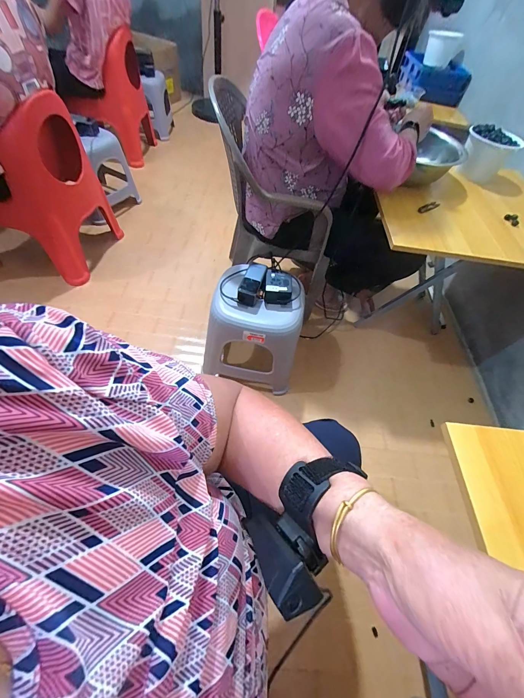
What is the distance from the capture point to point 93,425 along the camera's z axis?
0.14 m

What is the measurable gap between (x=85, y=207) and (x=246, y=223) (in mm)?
626

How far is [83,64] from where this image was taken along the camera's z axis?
4.395 ft

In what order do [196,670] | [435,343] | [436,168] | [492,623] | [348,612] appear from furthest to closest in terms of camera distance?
[435,343] > [436,168] > [348,612] > [196,670] > [492,623]

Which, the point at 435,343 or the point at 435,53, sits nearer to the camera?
the point at 435,343

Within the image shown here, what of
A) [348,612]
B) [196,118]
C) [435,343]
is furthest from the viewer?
[196,118]

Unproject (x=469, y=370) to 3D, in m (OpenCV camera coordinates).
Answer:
(0.771, 0.081, 1.096)

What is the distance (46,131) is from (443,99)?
1.52 metres

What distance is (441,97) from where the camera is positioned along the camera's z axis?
1262 mm

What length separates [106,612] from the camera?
13.1cm

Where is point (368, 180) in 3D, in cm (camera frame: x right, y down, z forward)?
(25.6, -40.4, 71.1)

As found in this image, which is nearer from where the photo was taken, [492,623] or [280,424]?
[492,623]

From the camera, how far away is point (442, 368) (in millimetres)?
1113

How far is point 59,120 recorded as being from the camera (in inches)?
32.58

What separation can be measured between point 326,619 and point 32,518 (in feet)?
2.54

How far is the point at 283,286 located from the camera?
786 millimetres

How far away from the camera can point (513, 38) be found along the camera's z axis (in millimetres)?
1064

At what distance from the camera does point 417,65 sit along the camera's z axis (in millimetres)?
1357

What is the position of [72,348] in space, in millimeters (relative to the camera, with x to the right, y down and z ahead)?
(-99, 0, 154)

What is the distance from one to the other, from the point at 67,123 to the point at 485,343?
1511 mm

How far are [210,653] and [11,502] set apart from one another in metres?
0.16

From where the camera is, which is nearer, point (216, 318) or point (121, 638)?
point (121, 638)

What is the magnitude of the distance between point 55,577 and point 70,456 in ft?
0.15
